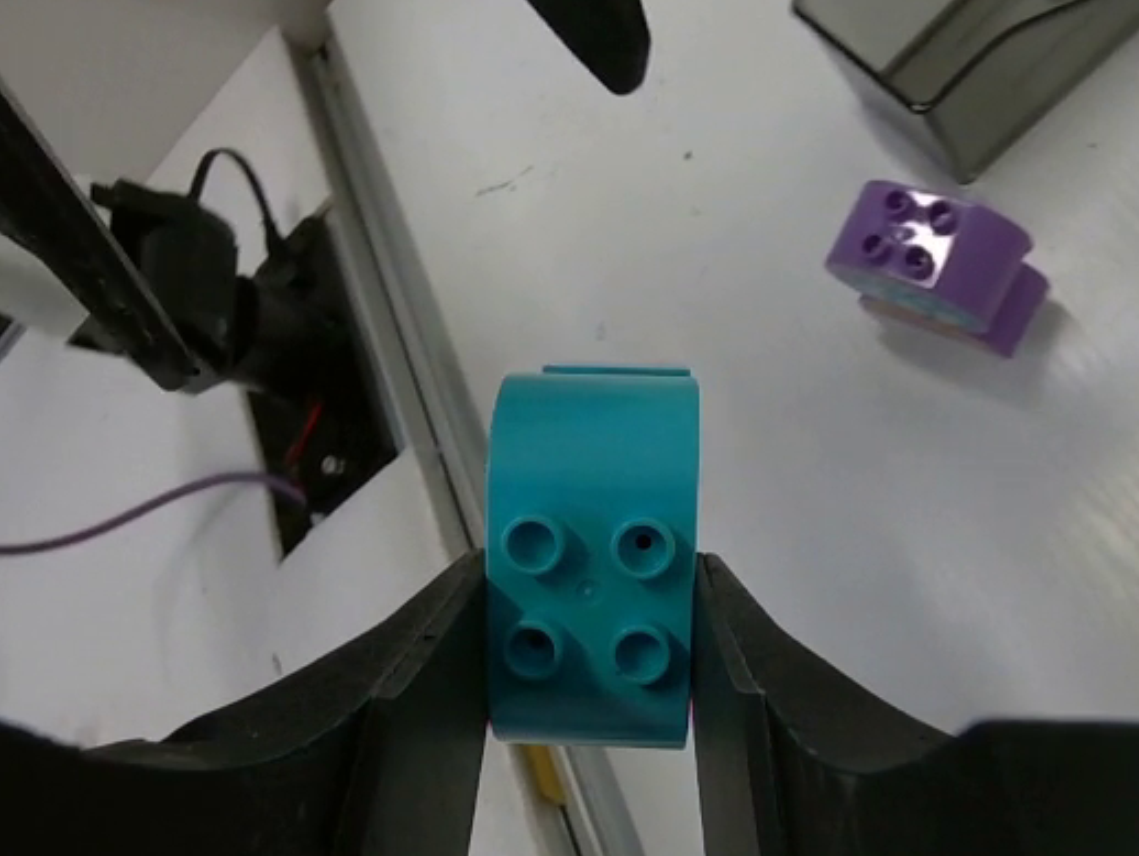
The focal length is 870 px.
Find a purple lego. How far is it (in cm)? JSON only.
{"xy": [931, 260], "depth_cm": 27.7}
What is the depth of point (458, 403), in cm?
46.8
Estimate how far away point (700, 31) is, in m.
0.427
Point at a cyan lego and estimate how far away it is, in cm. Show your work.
Pixel: (594, 447)
Endpoints: (585, 741), (596, 368)
Size in the image = √((596 - 585)² + (741 - 368)²) = 373 px
Physical size ≈ 6.0 cm
Depth = focal length × physical size / size in the image = 870 × 6.0 / 373 = 14.0 cm
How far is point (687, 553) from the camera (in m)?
0.127
